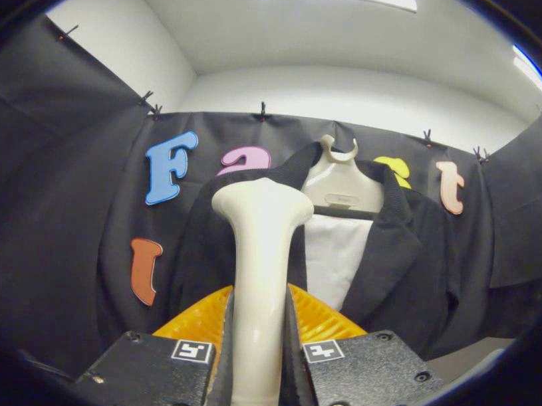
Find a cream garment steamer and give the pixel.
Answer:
(261, 250)

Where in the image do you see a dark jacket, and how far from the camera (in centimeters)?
(404, 257), 21.4 centimeters

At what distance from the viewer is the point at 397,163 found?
797 mm

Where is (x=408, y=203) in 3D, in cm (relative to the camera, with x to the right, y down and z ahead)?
(19.7, 0.2, 26.0)

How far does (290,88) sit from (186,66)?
1.145 metres

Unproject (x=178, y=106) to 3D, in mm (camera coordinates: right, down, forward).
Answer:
(-826, -998, 1616)

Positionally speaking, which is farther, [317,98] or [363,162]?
[317,98]

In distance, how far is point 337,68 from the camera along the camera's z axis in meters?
1.366

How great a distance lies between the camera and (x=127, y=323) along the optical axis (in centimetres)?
56.7

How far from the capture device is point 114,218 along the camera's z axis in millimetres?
676

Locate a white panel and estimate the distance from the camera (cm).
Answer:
[334,257], 23.5 cm

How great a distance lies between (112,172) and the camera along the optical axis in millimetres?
694

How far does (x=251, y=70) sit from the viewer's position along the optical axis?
1584mm

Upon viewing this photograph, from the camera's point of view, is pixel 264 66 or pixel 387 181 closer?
pixel 387 181

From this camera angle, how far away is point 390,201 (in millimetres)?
258

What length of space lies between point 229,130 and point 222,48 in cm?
133.0

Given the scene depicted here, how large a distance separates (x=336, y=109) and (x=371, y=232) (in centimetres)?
119.4

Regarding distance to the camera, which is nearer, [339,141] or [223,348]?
[223,348]

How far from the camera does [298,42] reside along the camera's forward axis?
124.7cm

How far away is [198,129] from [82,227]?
709 millimetres

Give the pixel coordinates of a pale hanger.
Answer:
[340,184]
